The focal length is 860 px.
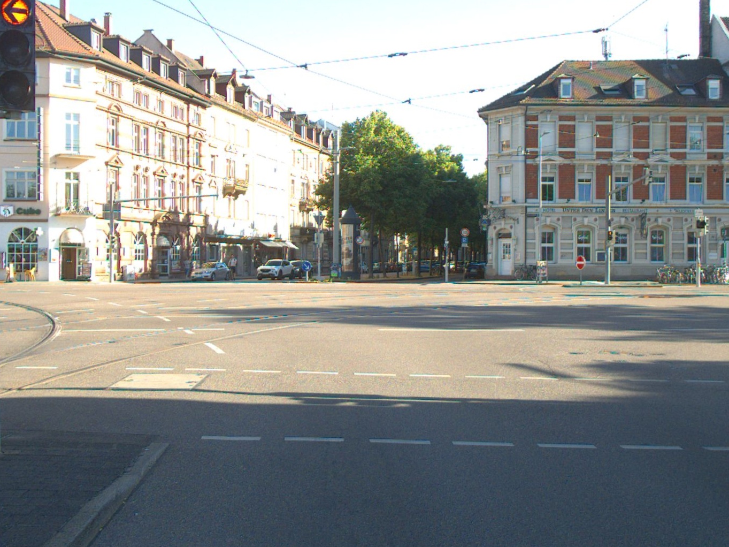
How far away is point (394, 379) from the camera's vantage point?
10.3 metres

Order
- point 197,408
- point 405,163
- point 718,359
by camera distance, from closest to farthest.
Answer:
point 197,408
point 718,359
point 405,163

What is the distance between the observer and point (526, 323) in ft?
60.8

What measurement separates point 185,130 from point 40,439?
68.0 metres

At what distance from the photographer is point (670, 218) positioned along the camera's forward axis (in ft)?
192

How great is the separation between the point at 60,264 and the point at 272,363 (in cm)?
4934

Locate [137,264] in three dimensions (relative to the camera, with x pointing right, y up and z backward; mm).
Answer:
(-17238, 670, -65192)

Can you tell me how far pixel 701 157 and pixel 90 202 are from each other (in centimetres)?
4140

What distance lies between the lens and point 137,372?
34.2 feet

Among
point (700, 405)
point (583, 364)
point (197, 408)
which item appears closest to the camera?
point (197, 408)

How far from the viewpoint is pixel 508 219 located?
192ft

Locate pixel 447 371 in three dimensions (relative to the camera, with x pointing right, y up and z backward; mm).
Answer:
(1070, -1197, -11130)

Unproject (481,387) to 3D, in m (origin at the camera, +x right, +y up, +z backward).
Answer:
(1.32, -1.23, -9.86)

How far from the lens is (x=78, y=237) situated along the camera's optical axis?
186 feet

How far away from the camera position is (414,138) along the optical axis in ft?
234

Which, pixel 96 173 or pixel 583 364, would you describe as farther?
pixel 96 173

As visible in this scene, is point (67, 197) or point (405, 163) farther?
point (405, 163)

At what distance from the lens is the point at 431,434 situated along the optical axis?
7.31 m

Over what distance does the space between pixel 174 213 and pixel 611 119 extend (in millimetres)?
34841

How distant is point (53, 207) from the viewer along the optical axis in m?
56.5

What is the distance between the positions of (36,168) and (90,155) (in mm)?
3605

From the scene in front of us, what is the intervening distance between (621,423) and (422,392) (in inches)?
88.4

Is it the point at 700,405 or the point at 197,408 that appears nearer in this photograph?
the point at 197,408
